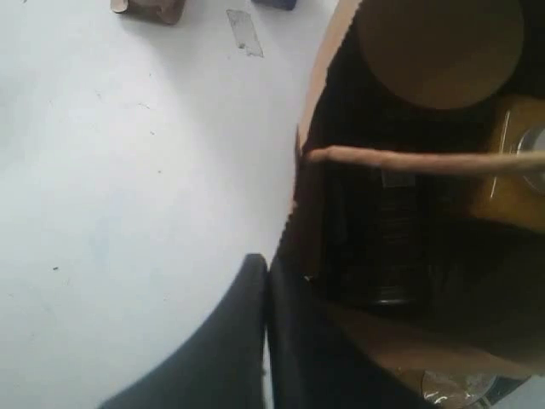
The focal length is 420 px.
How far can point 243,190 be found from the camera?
38.2 centimetres

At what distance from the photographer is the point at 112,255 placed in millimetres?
372

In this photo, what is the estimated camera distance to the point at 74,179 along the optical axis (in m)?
0.381

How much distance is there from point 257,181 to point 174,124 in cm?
9.4

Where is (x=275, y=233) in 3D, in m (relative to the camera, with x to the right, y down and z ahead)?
(0.004, 0.045, 0.377)

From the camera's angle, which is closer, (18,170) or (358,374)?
(358,374)

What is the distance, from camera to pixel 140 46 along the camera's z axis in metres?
0.399

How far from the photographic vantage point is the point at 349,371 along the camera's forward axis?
7.0cm

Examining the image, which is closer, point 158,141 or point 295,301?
point 295,301

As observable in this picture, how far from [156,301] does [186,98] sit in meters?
0.185

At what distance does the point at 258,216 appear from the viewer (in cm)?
37.9

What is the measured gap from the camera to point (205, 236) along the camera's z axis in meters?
0.376

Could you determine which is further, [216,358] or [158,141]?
[158,141]

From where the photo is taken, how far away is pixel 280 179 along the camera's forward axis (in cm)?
38.4

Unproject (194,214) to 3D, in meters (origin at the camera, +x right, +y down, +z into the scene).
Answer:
(-0.069, 0.027, 0.379)

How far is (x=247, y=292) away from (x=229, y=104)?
0.314 m

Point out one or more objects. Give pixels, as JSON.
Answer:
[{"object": "round olive-tan lid", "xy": [438, 47]}, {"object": "dark can", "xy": [387, 246]}]

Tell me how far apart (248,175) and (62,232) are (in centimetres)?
17.1
